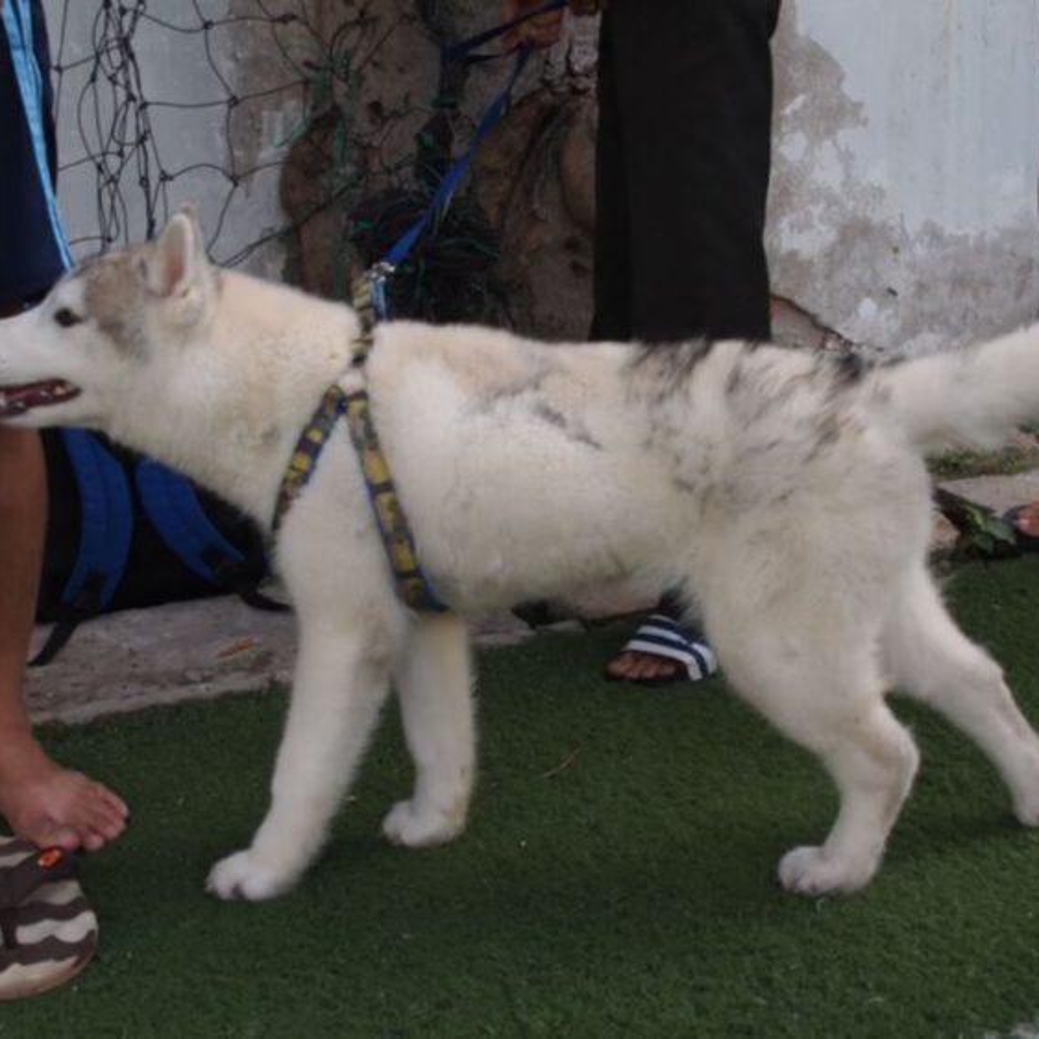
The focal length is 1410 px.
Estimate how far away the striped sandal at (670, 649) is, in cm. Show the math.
Endpoints: (609, 663), (717, 665)
Physical size ≈ 26.8 cm
Size in the image = √((717 − 609)² + (665 − 663)²) = 108 px
Distance = focal length × physical size / size in the image = 1410 × 26.8 / 108 = 349.9 cm
